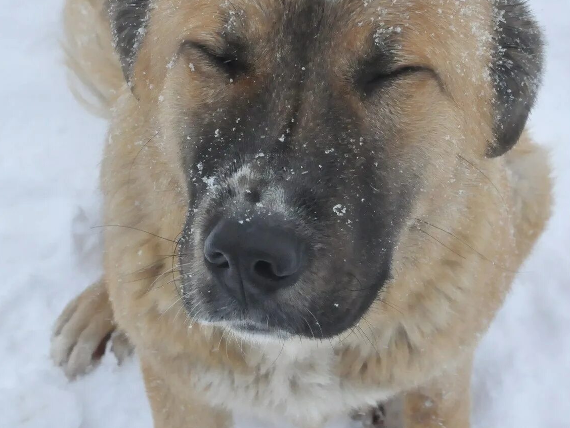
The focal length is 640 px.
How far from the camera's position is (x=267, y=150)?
153 centimetres

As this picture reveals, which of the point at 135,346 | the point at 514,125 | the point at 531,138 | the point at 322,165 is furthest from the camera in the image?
the point at 531,138

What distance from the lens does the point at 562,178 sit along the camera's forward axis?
11.4 ft

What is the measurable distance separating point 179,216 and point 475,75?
962 millimetres

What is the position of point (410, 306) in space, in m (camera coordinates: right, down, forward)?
(0.41, 0.30, 2.09)

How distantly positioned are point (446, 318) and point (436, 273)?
174mm

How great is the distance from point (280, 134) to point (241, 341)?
841 millimetres

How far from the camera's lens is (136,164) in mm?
2100

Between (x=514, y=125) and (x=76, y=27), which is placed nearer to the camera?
(x=514, y=125)

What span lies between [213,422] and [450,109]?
1.44 metres

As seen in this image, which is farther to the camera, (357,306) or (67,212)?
(67,212)

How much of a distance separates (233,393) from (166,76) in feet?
3.55

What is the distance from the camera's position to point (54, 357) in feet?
9.33

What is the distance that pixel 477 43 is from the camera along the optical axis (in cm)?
177

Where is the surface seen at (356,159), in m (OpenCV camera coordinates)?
(0.18, -0.14, 1.60)

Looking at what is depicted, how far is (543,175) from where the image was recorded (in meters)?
2.80

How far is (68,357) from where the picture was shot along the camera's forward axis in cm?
284

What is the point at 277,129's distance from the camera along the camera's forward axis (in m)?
1.56

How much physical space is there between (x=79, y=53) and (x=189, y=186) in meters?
2.01

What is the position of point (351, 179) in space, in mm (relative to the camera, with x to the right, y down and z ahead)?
(165, -85, 1578)

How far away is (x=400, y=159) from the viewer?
5.55ft

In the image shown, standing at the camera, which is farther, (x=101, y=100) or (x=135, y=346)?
(x=101, y=100)

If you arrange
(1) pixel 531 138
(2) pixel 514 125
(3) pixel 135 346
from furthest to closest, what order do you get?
(1) pixel 531 138 > (3) pixel 135 346 > (2) pixel 514 125
